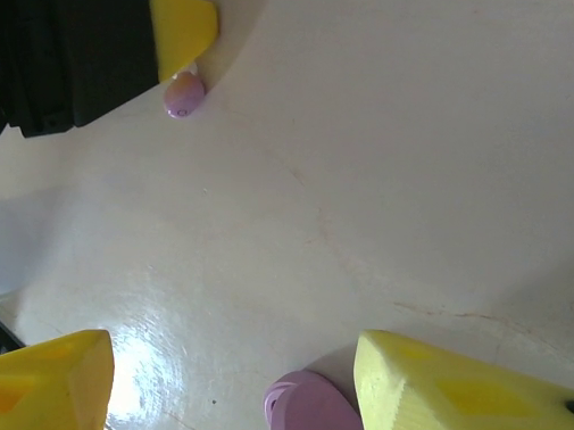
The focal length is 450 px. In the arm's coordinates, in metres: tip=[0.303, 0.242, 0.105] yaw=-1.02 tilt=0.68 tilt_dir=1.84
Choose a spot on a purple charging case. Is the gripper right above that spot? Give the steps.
Purple charging case: at (305, 420)
Going straight down, the gripper lands at: (389, 228)
Gap right in the image ~ -0.015 m
Gap up in the image ~ -0.076 m
Image right, in the arm's axes = (cos(yaw), sin(yaw)) = (cos(-1.02), sin(-1.02)) = (0.523, -0.852)
Image up, in the arm's axes = (-sin(yaw), cos(yaw)) = (0.852, 0.523)
Move = gap right * image right + gap up * image up = -0.015 * (0.523, -0.852) + (-0.076) * (0.852, 0.523) = (-0.073, -0.027) m
Goal = tip + move = (0.303, 0.242) + (-0.073, -0.027) = (0.230, 0.215) m
Length of the move = sqrt((-0.073)**2 + (-0.027)**2) = 0.078 m
Lined up (within 0.02 m)? 0.078 >= 0.02, so no
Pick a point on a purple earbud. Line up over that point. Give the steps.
Purple earbud: at (184, 94)
Going straight down, the gripper lands at: (389, 228)
Gap right in the image ~ -0.093 m
Gap up in the image ~ 0.044 m
Image right, in the arm's axes = (cos(yaw), sin(yaw)) = (cos(-1.02), sin(-1.02)) = (0.523, -0.852)
Image up, in the arm's axes = (-sin(yaw), cos(yaw)) = (0.852, 0.523)
Move = gap right * image right + gap up * image up = -0.093 * (0.523, -0.852) + 0.044 * (0.852, 0.523) = (-0.011, 0.102) m
Goal = tip + move = (0.303, 0.242) + (-0.011, 0.102) = (0.292, 0.344) m
Length of the move = sqrt((-0.011)**2 + 0.102**2) = 0.103 m
Lined up before the move (within 0.02 m)? 0.103 >= 0.02, so no
